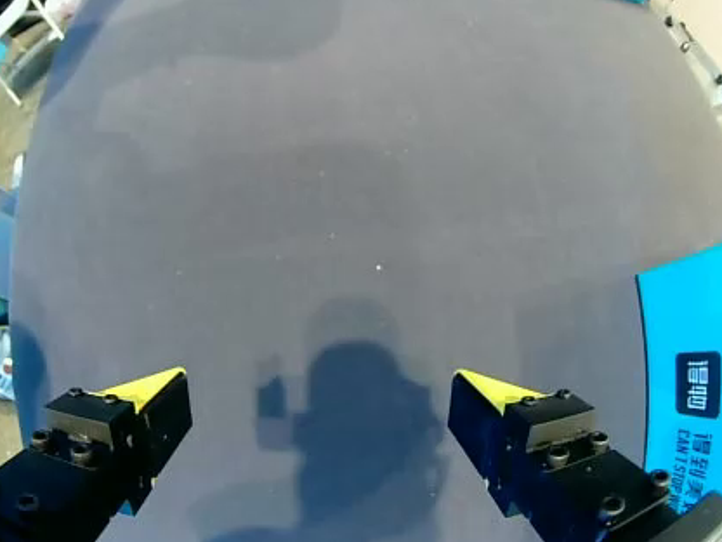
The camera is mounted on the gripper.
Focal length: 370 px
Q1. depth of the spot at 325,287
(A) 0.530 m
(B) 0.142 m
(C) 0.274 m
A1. C

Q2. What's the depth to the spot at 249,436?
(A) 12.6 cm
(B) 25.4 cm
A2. B

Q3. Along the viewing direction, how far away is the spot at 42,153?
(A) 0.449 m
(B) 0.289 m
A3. B

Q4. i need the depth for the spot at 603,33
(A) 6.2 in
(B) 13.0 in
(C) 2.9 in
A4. B

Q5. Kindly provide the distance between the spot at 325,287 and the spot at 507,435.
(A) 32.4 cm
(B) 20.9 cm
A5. B

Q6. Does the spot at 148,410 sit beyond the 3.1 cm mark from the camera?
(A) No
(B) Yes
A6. B

